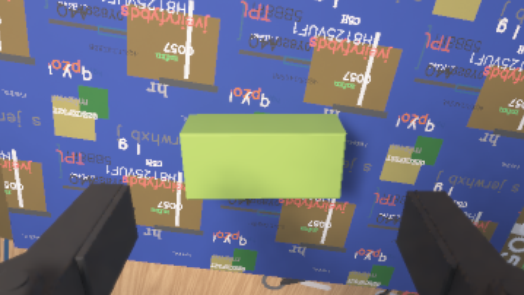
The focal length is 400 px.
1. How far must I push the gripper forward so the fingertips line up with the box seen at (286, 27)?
Still 84 mm.
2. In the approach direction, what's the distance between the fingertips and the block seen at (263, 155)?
57 mm forward.
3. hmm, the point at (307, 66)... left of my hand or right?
Right, no doubt.
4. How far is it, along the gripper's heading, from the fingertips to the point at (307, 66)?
Around 84 mm forward.
